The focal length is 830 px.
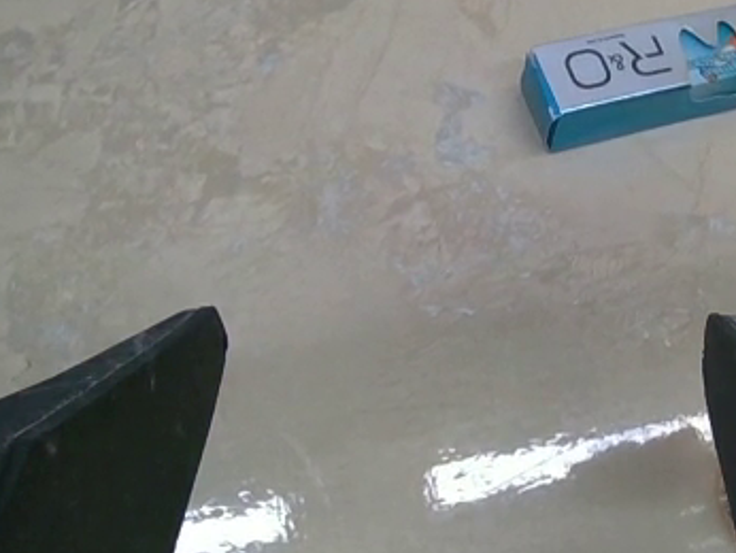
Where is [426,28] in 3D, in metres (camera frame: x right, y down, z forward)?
(0.036, -0.153, 0.504)

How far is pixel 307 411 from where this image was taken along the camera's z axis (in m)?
0.421

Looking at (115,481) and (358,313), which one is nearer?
(115,481)

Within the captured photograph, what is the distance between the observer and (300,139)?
47.6cm

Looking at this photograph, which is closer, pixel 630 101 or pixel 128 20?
pixel 630 101

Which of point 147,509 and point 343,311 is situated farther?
point 343,311

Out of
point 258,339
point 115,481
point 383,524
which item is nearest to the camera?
point 115,481

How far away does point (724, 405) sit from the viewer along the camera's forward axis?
129 mm

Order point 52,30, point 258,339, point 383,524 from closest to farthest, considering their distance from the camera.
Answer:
point 383,524
point 258,339
point 52,30

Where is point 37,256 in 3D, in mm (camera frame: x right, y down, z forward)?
(-166, -12, 453)

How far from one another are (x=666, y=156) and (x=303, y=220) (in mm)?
214

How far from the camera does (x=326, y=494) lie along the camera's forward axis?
1.332ft

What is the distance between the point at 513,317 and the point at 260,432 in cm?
13.7

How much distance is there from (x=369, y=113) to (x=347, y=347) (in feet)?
0.459

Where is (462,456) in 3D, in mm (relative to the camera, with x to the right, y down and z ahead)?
(47, 87, 410)

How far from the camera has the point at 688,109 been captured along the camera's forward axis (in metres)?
0.465

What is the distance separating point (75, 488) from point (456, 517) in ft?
1.038

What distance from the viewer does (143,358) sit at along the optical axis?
12.4 cm

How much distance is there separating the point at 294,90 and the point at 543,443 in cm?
24.3

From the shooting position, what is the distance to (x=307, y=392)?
424 mm

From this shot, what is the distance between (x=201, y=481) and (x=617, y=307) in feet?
0.735

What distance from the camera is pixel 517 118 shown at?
1.575 ft

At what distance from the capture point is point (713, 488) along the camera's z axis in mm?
400
